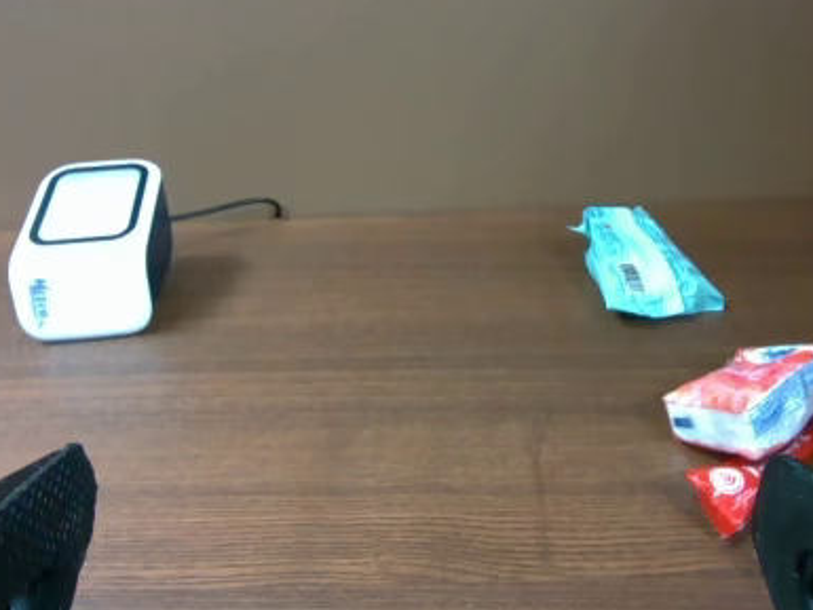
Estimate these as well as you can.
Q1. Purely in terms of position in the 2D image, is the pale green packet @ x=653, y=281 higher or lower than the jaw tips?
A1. In the 2D image, the pale green packet @ x=653, y=281 appears higher than the jaw tips.

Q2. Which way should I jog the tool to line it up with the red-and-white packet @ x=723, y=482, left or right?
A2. Should be right.

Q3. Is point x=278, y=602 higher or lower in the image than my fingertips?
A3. Point x=278, y=602 is lower in the image.

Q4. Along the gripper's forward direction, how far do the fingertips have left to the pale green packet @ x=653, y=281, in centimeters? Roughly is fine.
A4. Roughly 34 centimeters.

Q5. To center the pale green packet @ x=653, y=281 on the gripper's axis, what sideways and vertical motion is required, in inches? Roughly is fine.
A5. To line the gripper up with the pale green packet @ x=653, y=281 in its own frame, it should move 6 inches right and 6 inches down.

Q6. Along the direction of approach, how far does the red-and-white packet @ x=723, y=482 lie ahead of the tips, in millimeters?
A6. 169 millimeters ahead.

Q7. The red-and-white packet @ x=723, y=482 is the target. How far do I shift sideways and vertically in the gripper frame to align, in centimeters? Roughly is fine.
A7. To line the gripper up with the red-and-white packet @ x=723, y=482 in its own frame, it should move 14 centimeters right and 17 centimeters down.

